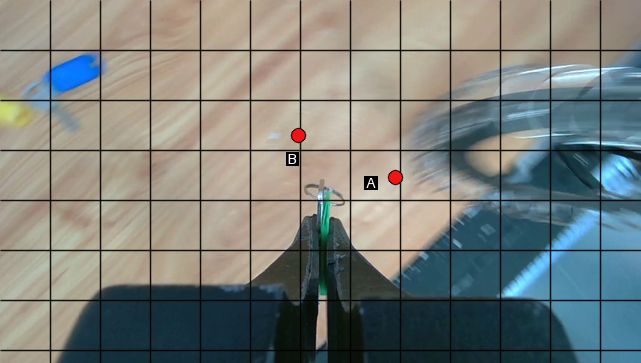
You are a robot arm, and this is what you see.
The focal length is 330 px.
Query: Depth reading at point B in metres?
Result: 0.341 meters
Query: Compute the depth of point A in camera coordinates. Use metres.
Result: 0.365 meters
